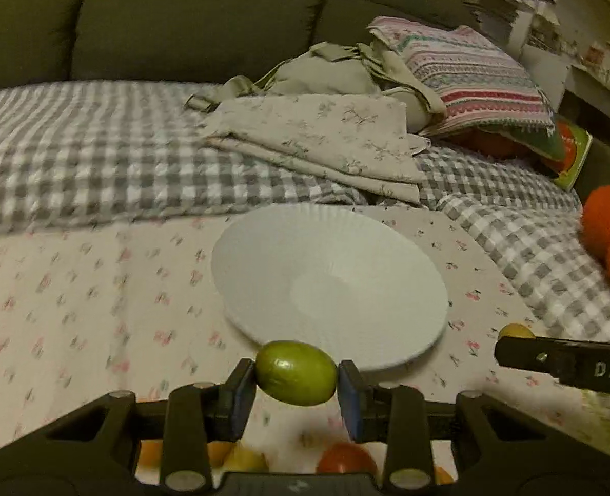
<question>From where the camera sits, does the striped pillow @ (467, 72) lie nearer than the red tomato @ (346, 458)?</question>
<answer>No</answer>
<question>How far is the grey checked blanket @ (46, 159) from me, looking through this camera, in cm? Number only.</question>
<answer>37.2</answer>
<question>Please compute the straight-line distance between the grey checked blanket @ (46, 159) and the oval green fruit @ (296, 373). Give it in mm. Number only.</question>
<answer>414</answer>
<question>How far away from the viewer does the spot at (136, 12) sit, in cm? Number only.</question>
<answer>70.2</answer>
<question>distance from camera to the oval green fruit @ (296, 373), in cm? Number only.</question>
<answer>13.9</answer>
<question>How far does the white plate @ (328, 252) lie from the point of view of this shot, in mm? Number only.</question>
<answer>394</answer>
